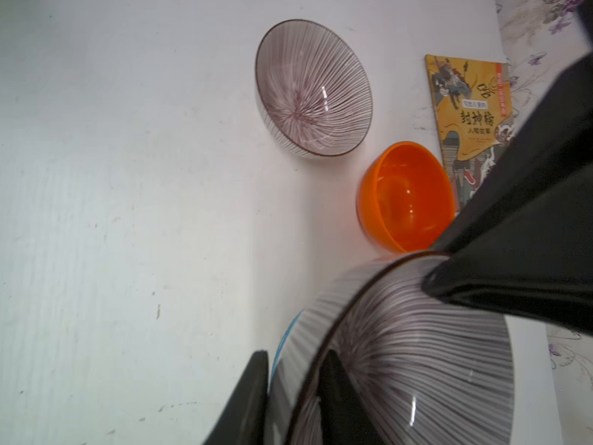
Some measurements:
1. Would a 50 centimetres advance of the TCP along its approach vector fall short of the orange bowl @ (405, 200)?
No
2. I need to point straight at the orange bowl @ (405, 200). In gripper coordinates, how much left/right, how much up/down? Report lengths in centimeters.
Right: 13.2 centimetres, down: 2.4 centimetres
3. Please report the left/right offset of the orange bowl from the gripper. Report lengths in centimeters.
Right: 13.2 centimetres
